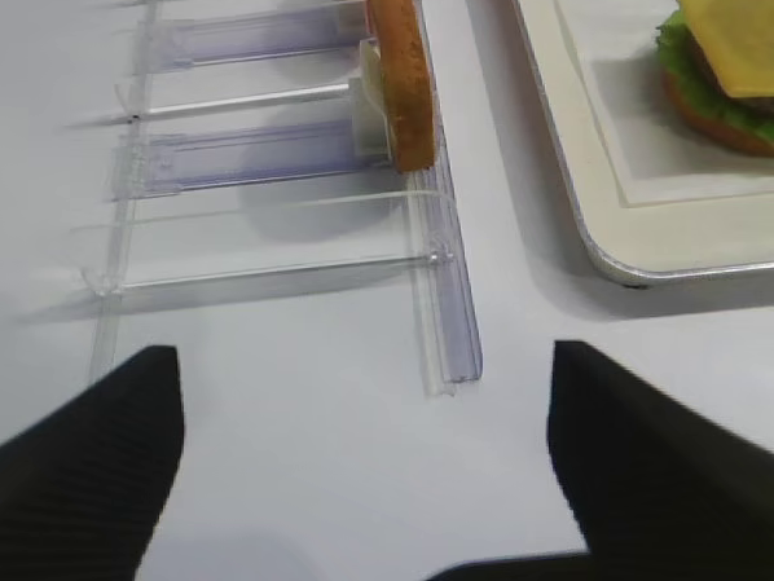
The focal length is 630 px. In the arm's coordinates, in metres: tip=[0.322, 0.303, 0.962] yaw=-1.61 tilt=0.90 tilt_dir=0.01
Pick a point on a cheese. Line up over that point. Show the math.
Cheese: pixel (726, 5)
Spot straight below the gripper: (386, 505)
Gap right in the image ~ 0.176 m
Gap up in the image ~ 0.222 m
Image right, in the arm's axes = (cos(yaw), sin(yaw)) = (cos(-1.61), sin(-1.61)) = (-0.039, -0.999)
Image up, in the arm's axes = (-sin(yaw), cos(yaw)) = (0.999, -0.039)
Move = gap right * image right + gap up * image up = 0.176 * (-0.039, -0.999) + 0.222 * (0.999, -0.039) = (0.215, -0.184) m
Target = tip + move = (0.322, 0.303) + (0.215, -0.184) = (0.537, 0.119) m
Distance to move = sqrt(0.215**2 + (-0.184)**2) = 0.283 m
Lined up already (within 0.02 m)? 0.283 >= 0.02, so no
